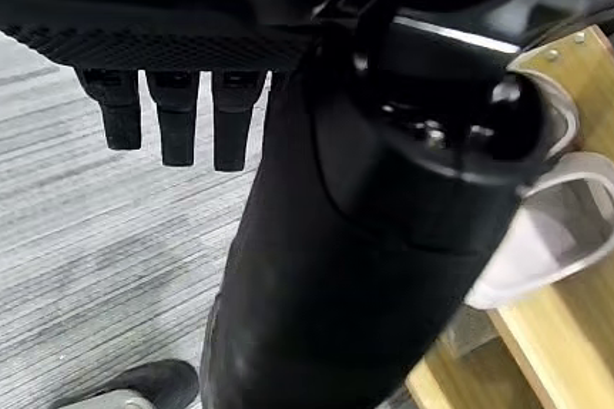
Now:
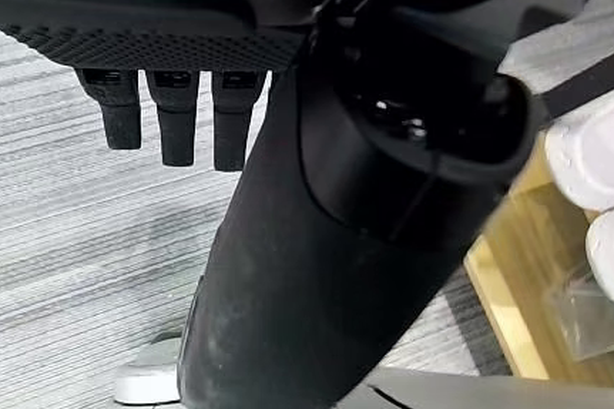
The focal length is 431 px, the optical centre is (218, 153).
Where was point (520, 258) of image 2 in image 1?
hidden
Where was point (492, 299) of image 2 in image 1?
hidden
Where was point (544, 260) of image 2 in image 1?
hidden
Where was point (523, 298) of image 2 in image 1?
hidden
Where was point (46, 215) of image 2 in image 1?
out of view
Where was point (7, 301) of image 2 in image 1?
out of view
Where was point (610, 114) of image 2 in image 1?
hidden
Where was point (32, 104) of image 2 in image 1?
out of view
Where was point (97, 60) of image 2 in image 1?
on the gripper
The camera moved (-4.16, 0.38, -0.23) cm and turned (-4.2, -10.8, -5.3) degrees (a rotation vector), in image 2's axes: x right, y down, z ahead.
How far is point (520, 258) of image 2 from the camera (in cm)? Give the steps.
In image 1: hidden, so can't triangulate
Depth by eye ≈ 52.1 cm
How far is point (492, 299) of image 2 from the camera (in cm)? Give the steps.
In image 1: hidden, so can't triangulate
Depth by eye ≈ 50.6 cm
